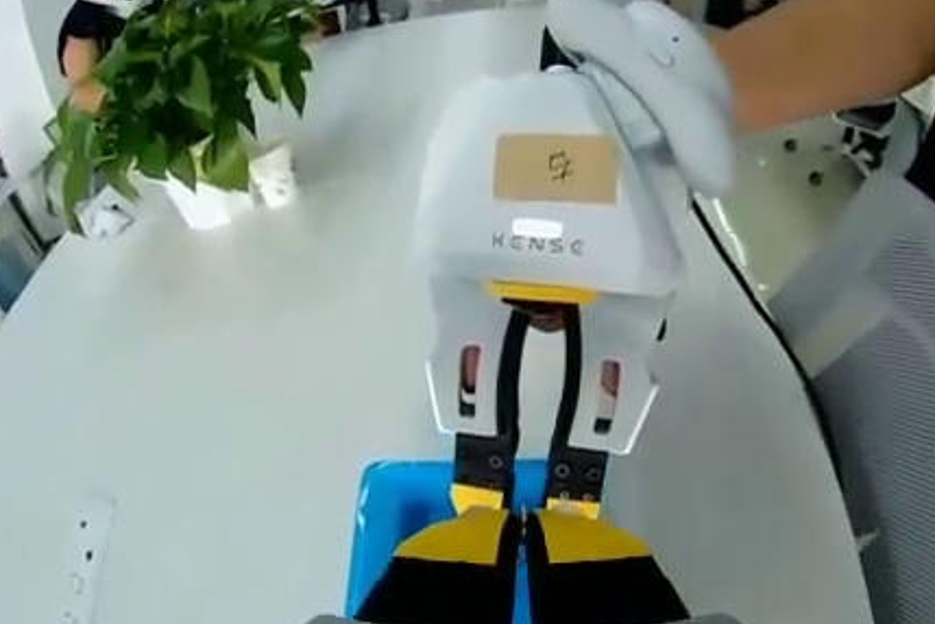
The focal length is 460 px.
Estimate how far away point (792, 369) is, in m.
0.32
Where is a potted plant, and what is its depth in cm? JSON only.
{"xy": [184, 70], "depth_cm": 32.0}
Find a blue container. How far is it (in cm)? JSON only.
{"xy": [402, 492], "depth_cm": 25.1}
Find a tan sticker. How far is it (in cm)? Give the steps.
Position in the image: (561, 169)
Endpoints: (496, 165), (618, 171)
Size in the image = sqrt((618 - 496)**2 + (171 - 165)**2) = 122 px
Actual size ~ 2.6 cm
Distance from the camera = focal length * actual size / size in the image = 460 * 2.6 / 122 = 9.8 cm
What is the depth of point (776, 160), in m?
1.97
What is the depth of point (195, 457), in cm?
28.9
